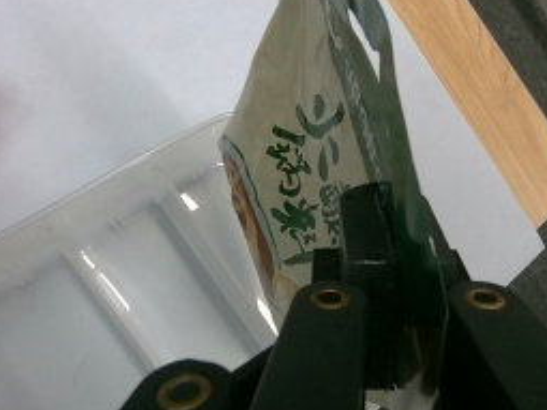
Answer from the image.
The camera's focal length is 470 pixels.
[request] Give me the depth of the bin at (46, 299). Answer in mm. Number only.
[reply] 252
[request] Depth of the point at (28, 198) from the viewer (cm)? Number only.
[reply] 25.9
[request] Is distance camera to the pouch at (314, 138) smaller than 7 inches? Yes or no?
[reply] yes
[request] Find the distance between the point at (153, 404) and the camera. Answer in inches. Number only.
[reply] 2.2
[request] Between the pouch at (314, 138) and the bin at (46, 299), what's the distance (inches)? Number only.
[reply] 7.4
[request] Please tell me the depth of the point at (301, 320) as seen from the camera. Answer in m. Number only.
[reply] 0.066
